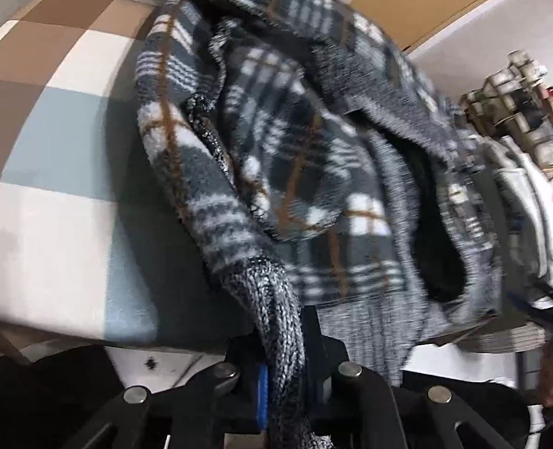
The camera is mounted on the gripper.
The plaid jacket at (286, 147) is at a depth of 5.9 inches.
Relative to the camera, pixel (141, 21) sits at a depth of 5.8 inches.
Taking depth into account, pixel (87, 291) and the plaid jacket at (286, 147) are 4.6 inches apart.
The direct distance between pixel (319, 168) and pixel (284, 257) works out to 2.1 inches.
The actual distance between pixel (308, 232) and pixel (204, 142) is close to 2.6 inches.
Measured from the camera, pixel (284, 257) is 5.1 inches away.
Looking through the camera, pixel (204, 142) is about 4.7 inches away.
